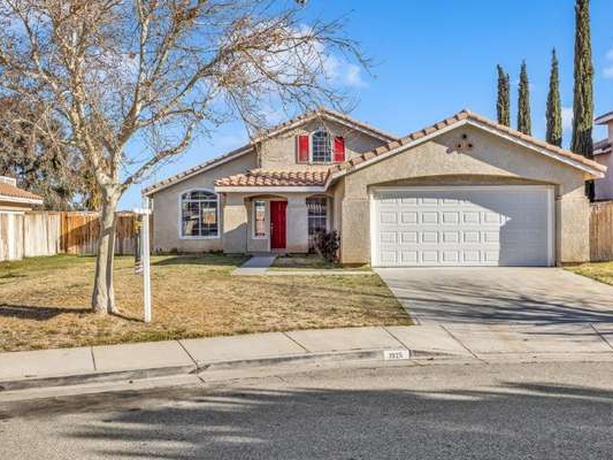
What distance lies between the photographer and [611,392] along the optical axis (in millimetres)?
6240

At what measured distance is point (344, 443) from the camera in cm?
485

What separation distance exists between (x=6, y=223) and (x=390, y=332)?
18940mm

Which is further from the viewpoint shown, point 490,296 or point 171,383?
point 490,296

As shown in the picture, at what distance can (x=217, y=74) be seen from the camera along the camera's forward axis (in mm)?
10355

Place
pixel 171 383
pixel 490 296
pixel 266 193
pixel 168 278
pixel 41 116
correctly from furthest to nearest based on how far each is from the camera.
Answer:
pixel 266 193 → pixel 168 278 → pixel 490 296 → pixel 41 116 → pixel 171 383

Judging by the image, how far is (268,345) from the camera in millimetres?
8496

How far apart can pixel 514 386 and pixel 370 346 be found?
2284mm

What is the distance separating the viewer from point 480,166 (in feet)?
57.3

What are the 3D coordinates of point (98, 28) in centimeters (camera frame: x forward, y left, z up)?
(995, 331, 321)

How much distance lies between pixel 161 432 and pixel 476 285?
10.5m

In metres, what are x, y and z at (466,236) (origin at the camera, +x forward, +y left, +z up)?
(18.12, -4.60, -0.18)

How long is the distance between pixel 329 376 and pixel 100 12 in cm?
648

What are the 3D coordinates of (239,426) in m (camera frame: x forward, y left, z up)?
(5.31, 0.57, -1.66)

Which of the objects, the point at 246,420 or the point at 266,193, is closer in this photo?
the point at 246,420

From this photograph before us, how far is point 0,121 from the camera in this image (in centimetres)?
964

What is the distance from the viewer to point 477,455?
4518 millimetres

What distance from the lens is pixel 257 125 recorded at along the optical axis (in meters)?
11.2

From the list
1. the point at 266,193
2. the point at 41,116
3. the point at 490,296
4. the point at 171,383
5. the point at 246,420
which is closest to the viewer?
the point at 246,420

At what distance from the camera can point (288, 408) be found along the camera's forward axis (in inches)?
229

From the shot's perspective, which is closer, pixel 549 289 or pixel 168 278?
pixel 549 289

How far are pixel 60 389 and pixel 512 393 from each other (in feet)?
15.7

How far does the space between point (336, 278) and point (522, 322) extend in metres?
6.05
